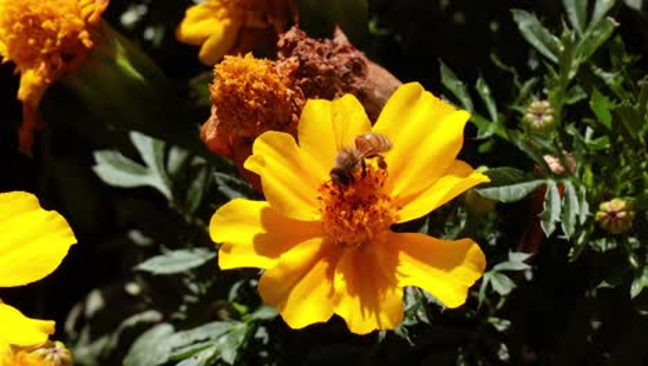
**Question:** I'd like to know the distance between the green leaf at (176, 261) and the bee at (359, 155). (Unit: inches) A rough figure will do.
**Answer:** ~3 inches.

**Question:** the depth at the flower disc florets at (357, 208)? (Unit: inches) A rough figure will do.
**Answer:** ~11 inches.

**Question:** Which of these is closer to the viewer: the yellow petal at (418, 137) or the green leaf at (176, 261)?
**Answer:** The yellow petal.

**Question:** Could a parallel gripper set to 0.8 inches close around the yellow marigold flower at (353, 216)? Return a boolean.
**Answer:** False

